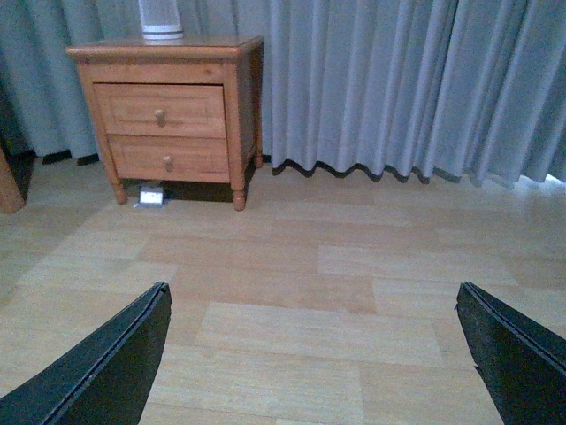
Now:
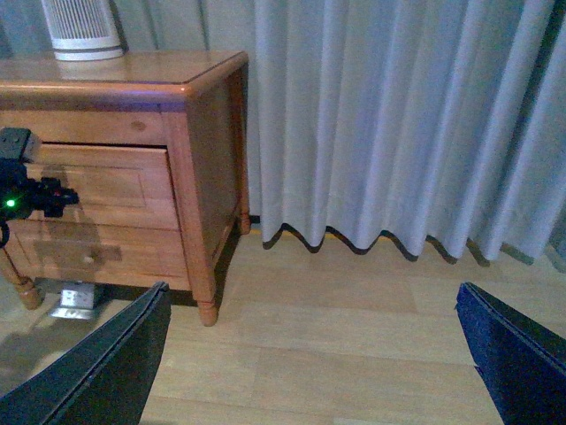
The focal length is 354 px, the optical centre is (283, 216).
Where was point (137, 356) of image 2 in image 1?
on the gripper
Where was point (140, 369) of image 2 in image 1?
on the gripper
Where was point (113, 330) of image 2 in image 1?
on the gripper
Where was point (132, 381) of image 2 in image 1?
on the gripper
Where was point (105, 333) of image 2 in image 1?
on the gripper
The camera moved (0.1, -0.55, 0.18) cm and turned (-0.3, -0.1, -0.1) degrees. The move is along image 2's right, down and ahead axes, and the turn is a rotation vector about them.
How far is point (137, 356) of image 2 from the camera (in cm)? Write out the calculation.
In image 1: it moves with the camera, so can't triangulate
Depth ~ 8.2 cm
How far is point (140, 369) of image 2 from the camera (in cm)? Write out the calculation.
In image 1: it moves with the camera, so can't triangulate
Depth ~ 8.3 cm
